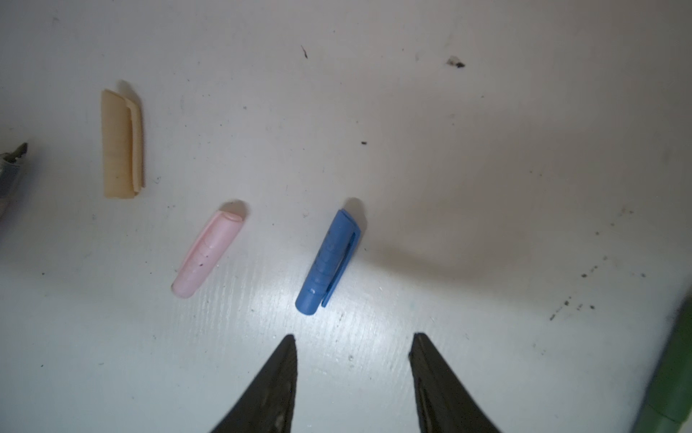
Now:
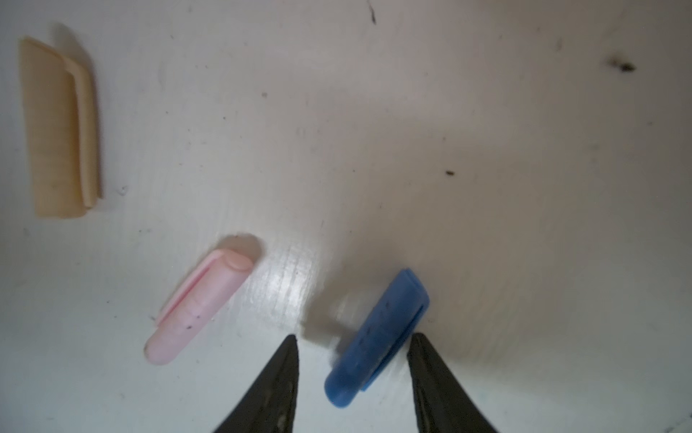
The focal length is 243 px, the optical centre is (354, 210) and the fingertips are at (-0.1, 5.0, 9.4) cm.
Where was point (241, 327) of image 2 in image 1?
[237, 270]
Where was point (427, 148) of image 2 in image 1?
[347, 128]
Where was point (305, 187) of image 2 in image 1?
[273, 163]
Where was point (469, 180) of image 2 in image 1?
[377, 146]
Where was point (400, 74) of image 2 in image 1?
[325, 85]
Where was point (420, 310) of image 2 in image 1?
[353, 236]
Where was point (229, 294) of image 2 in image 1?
[228, 241]
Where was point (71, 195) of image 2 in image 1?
[126, 182]
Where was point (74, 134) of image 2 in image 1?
[129, 144]
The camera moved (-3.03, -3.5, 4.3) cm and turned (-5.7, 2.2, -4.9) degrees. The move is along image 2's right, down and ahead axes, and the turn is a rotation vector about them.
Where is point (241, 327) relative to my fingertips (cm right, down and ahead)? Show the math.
In image 1: (237, 270)
Lens distortion: small
Without the rotation = (237, 270) rotated by (5.7, -2.2, 4.9) degrees = (224, 235)
Disparity in y = 235 - 327 = -92 px
Pixels from centre = 235 - 210 = 25 px
Depth = (focal length * move down - pixels from centre * move ahead) / disparity = (243 * (-3.5) - 25 * 4.3) / (-92) = (-850.5 - 107.5) / (-92) = -958 / (-92) = 10.4 cm
Right of the camera: about -4.9 cm
Down from the camera: about 4.7 cm
Offset = (right, down, depth) - fingertips = (-4.9, 4.7, 10.4) - (-0.1, 5.0, 9.4) = (-4.8, -0.3, 1.0) cm
Is that point where the fingertips would close? maybe
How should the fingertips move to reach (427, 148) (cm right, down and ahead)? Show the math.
In image 1: (347, 128)
Lens distortion: small
Without the rotation = (347, 128) rotated by (5.7, -2.2, 4.9) degrees = (346, 99)
Disparity in x = 346 - 427 = -81 px
Pixels from centre = 346 - 354 = -8 px
Depth = (focal length * move right - pixels from centre * move ahead) / disparity = (243 * (-3.03) - (-8) * 4.3) / (-81) = (-736.29 - (-34.4)) / (-81) = -701.89 / (-81) = 8.7 cm
Right of the camera = (x - centre x) * depth / focal length = (427 - 354) * 8.7 / 243 = 2.6 cm
Down from the camera = (y - centre y) * depth / focal length = (148 - 210) * 8.7 / 243 = -2.2 cm
Offset = (right, down, depth) - fingertips = (2.6, -2.2, 8.7) - (-0.1, 5.0, 9.4) = (2.7, -7.2, -0.7) cm
Is that point where the fingertips would close? no
